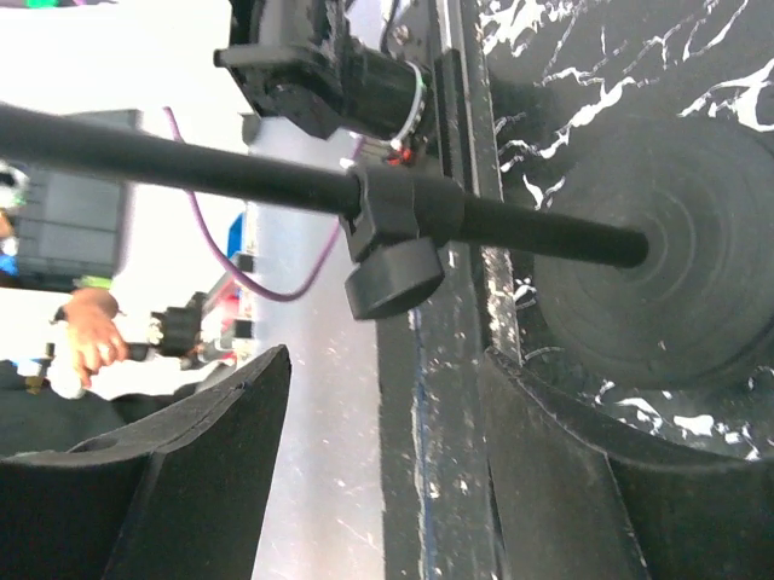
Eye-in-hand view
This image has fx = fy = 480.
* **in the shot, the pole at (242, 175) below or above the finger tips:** above
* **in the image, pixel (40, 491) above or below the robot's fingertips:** below
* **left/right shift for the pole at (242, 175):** left 3 cm
